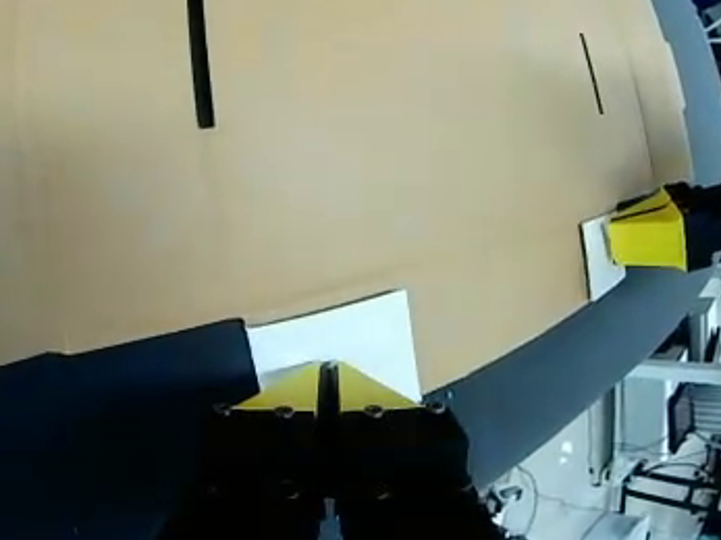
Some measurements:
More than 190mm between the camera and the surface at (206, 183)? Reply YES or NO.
NO.
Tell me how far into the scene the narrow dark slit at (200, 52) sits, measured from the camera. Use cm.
Approximately 9.5cm.
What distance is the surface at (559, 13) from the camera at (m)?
Approximately 0.179m.
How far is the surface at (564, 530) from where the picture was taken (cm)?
Approximately 151.4cm.
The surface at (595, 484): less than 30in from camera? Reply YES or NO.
NO.
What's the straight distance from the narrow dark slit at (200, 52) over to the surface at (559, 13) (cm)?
Approximately 18.2cm.
